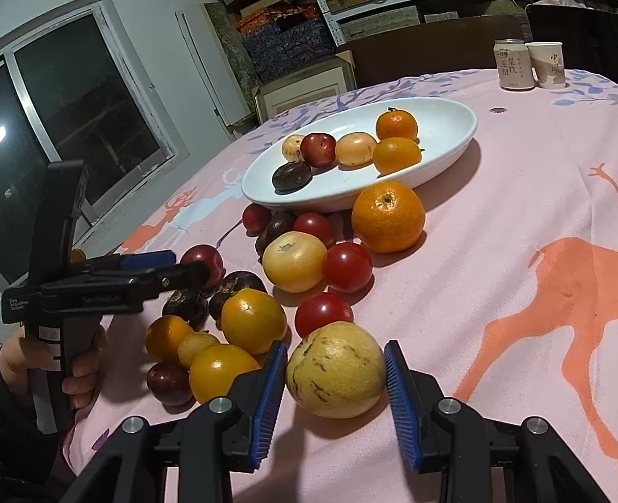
the depth at the yellow streaked fruit at (x=334, y=370)? Around 10 centimeters.
the depth at pixel (x=121, y=117)? Around 122 centimeters.
the depth at pixel (x=345, y=392)? Around 10 centimeters.
the depth at pixel (x=255, y=154)? Around 54 centimeters.
the depth at pixel (x=335, y=14)? Around 116 centimeters.
